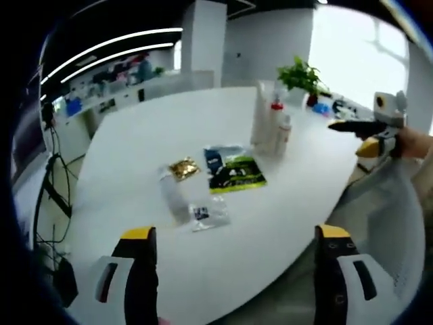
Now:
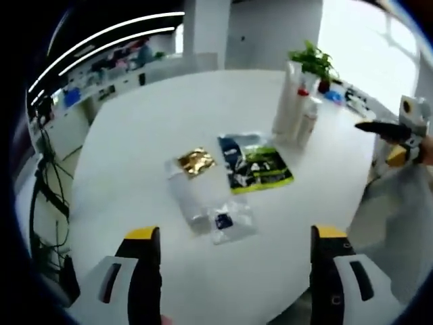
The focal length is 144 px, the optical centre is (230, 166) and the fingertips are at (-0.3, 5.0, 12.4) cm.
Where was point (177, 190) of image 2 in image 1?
[165, 189]
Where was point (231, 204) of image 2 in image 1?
[209, 201]
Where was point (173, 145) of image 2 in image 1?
[165, 154]
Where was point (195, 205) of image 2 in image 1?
[180, 202]
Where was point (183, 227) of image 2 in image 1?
[169, 218]
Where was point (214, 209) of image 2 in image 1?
[195, 204]
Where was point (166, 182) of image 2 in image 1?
[158, 185]
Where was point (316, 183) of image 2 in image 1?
[289, 186]
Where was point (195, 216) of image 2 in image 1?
[178, 210]
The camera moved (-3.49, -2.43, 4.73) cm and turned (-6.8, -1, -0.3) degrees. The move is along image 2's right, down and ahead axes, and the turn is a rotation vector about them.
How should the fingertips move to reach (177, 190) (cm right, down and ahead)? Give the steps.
Same point in image 1: (165, 189)
Lens distortion: small
With the camera's turn undone = (165, 189) rotated by (6.8, 1, 0.3) degrees = (169, 171)
Disparity in y = 171 - 190 = -19 px
Pixels from centre = 171 - 166 = 5 px
Depth = (focal length * move down - pixels from centre * move ahead) / disparity = (144 * (-2.43) - 5 * 4.73) / (-19) = (-349.92 - 23.65) / (-19) = -373.57 / (-19) = 19.7 cm
Right of the camera ≈ -7.8 cm
Down from the camera ≈ 3.4 cm
Offset = (right, down, depth) - fingertips = (-7.8, 3.4, 19.7) - (-0.3, 5.0, 12.4) = (-7.5, -1.6, 7.3) cm
Is that point where the fingertips would close? no
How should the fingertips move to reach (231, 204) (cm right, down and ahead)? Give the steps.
Same point in image 1: (209, 201)
Lens distortion: small
With the camera's turn undone = (209, 201) rotated by (6.8, 1, 0.3) degrees = (212, 183)
Disparity in y = 183 - 204 = -21 px
Pixels from centre = 183 - 166 = 17 px
Depth = (focal length * move down - pixels from centre * move ahead) / disparity = (144 * (-2.43) - 17 * 4.73) / (-21) = (-349.92 - 80.41) / (-21) = -430.33 / (-21) = 20.5 cm
Right of the camera = (x - centre x) * depth / focal length = (231 - 230) * 20.5 / 144 = 0.1 cm
Down from the camera = (y - centre y) * depth / focal length = (204 - 166) * 20.5 / 144 = 5.4 cm
Offset = (right, down, depth) - fingertips = (0.1, 5.4, 20.5) - (-0.3, 5.0, 12.4) = (0.4, 0.4, 8.1) cm
Is that point where the fingertips would close? no
